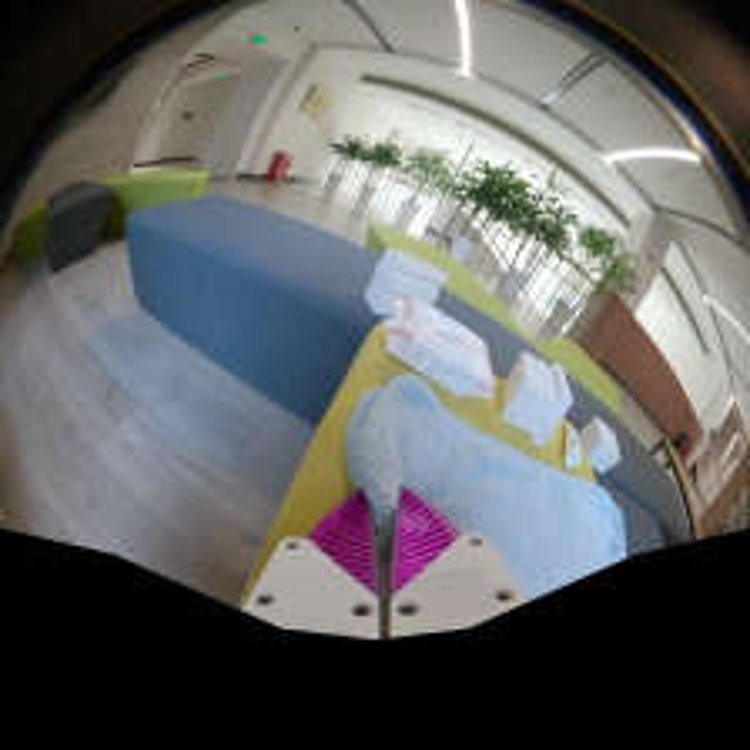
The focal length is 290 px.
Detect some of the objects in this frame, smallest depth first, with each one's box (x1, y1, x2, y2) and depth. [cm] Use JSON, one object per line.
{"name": "white box", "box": [502, 352, 573, 445], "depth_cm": 31.2}
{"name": "white tissue pack", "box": [385, 295, 496, 398], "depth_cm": 32.4}
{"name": "white box", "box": [579, 419, 619, 472], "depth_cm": 44.0}
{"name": "white tissue pack", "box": [365, 248, 449, 315], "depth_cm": 49.0}
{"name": "blue upholstered bench", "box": [127, 198, 690, 546], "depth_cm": 53.0}
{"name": "green upholstered bench", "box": [365, 224, 619, 419], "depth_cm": 108.3}
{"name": "green potted plant", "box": [569, 224, 636, 318], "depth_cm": 305.9}
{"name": "green potted plant", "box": [449, 161, 526, 261], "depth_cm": 313.1}
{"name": "green potted plant", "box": [499, 171, 576, 301], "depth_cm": 314.7}
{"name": "red fire extinguisher", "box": [268, 151, 291, 181], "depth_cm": 396.8}
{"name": "green potted plant", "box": [395, 147, 452, 228], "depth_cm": 486.4}
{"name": "green potted plant", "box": [358, 141, 402, 211], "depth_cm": 492.3}
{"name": "green potted plant", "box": [325, 134, 368, 194], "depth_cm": 496.6}

